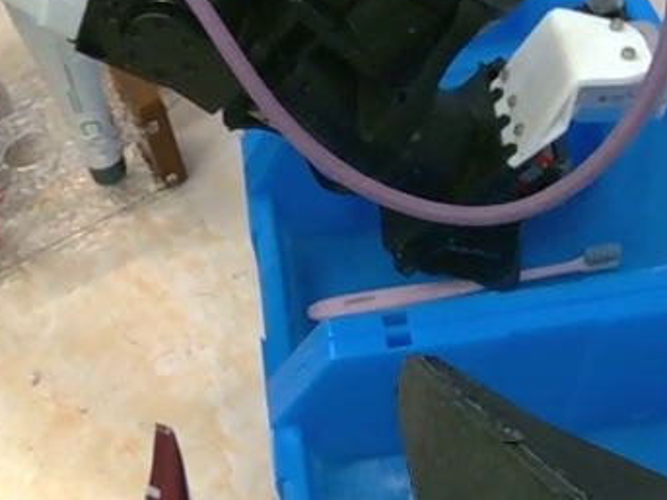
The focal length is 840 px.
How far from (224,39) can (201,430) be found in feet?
0.789

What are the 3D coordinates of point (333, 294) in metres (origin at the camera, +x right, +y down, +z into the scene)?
(-0.002, 0.027, 0.522)

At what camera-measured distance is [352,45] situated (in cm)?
34.1

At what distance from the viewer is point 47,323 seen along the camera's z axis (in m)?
0.531

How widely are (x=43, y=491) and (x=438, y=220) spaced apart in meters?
0.272

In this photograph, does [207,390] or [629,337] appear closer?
[629,337]

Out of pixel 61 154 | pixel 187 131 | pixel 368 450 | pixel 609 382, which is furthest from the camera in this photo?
pixel 187 131

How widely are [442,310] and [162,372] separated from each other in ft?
0.657

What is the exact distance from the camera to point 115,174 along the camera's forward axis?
574 mm

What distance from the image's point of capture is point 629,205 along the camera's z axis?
51.2 centimetres

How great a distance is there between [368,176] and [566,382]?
5.34 inches

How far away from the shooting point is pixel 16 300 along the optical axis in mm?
545

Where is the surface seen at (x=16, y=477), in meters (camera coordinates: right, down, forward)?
(-0.185, 0.133, 0.468)

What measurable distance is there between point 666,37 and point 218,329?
29.1cm

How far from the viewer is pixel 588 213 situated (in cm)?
53.8

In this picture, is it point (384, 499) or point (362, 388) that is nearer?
point (362, 388)

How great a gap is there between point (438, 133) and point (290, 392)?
0.453 feet

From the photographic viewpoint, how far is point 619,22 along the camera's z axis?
15.14 inches

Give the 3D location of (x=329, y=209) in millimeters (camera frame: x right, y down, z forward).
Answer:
(-4, -26, 544)

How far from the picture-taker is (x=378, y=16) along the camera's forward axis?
1.083ft

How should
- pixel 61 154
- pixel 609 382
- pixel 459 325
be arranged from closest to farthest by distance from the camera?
pixel 459 325, pixel 609 382, pixel 61 154

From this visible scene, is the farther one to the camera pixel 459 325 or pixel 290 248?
pixel 290 248

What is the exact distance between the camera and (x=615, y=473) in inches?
3.78
